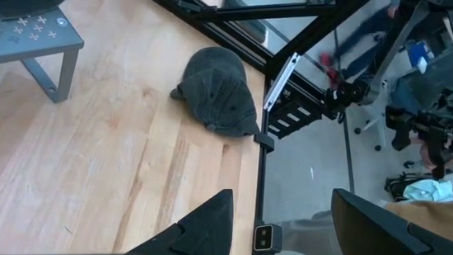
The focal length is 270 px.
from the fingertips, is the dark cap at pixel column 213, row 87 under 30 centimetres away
No.

